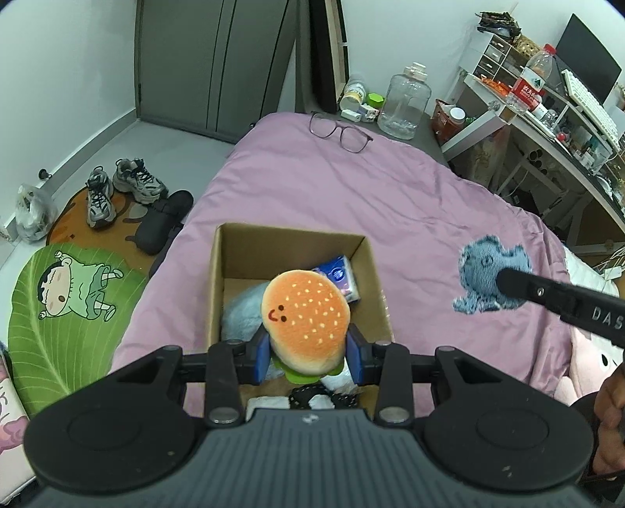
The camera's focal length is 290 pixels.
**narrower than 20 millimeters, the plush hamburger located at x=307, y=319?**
No

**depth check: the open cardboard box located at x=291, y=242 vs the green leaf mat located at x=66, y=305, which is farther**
The green leaf mat

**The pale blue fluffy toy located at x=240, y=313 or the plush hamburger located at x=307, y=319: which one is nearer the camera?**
The plush hamburger

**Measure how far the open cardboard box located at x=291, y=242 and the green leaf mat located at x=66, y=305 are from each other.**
80.6 centimeters

